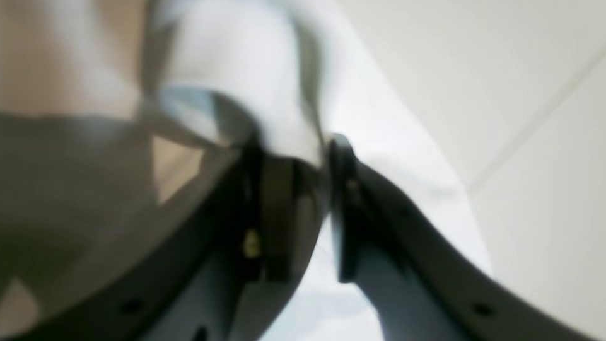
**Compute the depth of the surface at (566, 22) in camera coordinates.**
Roughly 19.6 cm from the viewpoint.

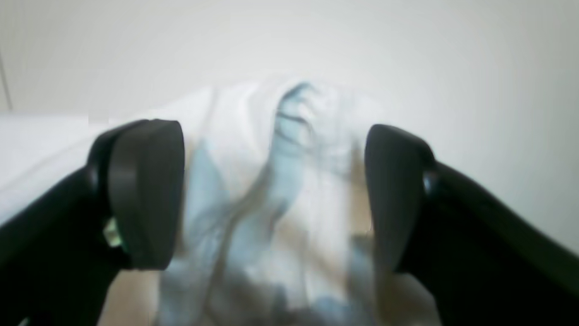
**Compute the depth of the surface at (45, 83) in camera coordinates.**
Roughly 19.5 cm from the viewpoint.

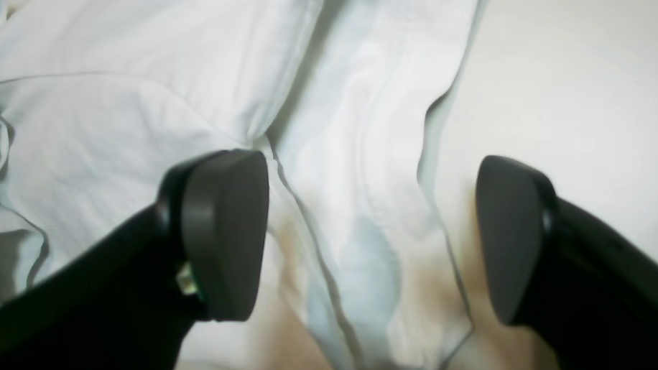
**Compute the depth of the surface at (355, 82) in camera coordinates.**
Roughly 18.3 cm from the viewpoint.

